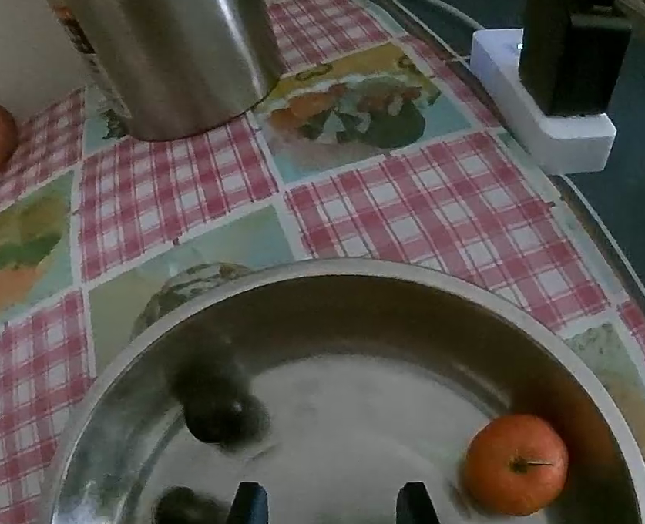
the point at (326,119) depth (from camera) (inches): 11.1
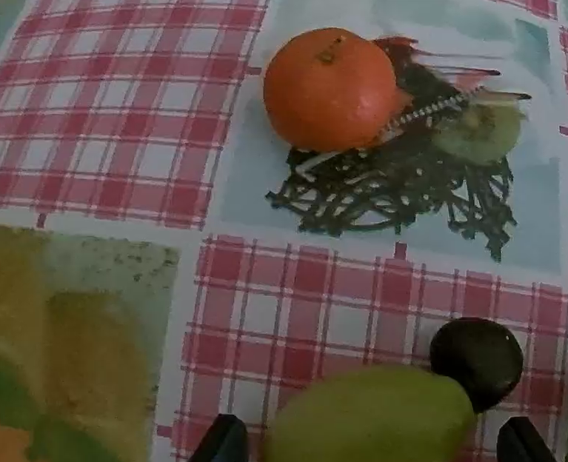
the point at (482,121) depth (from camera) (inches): 5.9
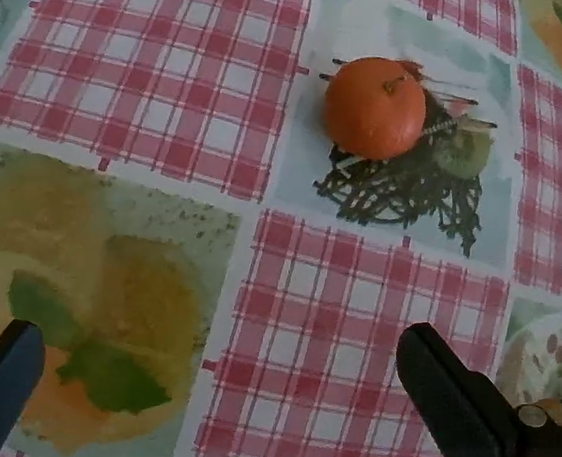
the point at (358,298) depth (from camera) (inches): 6.5
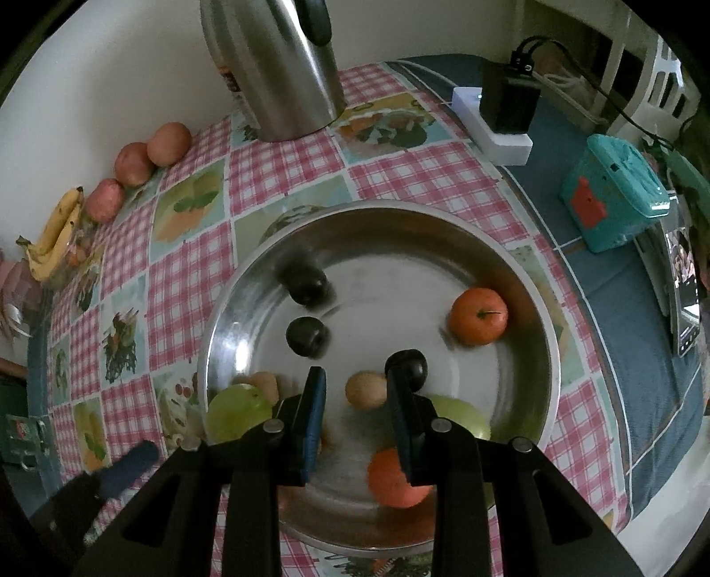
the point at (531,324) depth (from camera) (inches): 5.6
